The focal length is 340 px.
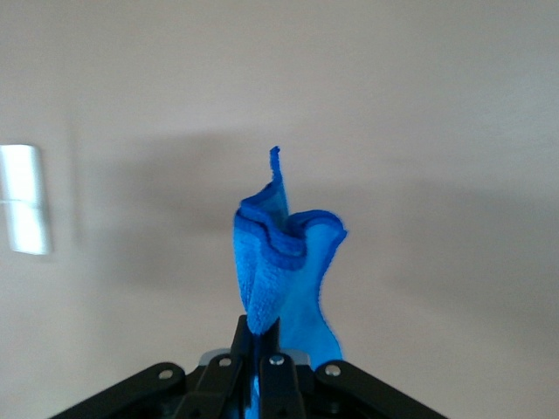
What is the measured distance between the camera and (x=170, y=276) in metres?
0.588

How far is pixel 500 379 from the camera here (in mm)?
395

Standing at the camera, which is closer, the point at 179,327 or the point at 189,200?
the point at 189,200

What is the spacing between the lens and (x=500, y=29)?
1.135 feet

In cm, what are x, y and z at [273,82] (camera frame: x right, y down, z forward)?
(-1.1, -17.4, 45.6)

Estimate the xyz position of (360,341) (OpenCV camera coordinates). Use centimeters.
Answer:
(10.8, 18.0, 46.1)

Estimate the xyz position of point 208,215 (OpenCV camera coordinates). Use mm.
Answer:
(-116, 7, 535)

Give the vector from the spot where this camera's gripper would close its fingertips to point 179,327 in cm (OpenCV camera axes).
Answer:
(-17.0, 14.8, 43.3)

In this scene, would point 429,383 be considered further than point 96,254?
No

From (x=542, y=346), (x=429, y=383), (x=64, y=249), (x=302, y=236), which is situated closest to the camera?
(x=302, y=236)

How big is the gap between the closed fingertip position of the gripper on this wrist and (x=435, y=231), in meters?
0.308

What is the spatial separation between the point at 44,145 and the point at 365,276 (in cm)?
68.1

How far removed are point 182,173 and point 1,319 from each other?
732 mm

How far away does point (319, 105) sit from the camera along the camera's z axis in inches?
17.13

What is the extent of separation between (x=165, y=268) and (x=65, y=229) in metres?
0.272

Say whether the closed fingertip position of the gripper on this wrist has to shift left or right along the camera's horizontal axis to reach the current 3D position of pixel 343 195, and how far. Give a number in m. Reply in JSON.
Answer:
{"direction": "right", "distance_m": 0.091}

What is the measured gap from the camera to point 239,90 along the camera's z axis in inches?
18.89

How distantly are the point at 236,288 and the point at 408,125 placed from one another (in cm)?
34.1

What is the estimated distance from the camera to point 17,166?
0.713 metres

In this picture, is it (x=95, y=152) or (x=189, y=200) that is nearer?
(x=189, y=200)

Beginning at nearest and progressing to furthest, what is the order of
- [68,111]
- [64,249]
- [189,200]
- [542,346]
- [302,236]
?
[302,236]
[542,346]
[189,200]
[68,111]
[64,249]

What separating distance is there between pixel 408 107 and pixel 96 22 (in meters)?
0.546

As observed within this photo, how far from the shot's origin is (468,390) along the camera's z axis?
1.351 feet

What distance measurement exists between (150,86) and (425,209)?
0.458 meters

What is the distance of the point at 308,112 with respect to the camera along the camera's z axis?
0.442m

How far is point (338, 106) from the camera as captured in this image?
42.6 centimetres

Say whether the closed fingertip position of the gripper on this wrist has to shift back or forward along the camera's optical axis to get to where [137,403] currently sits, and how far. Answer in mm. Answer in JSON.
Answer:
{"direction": "back", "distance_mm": 67}
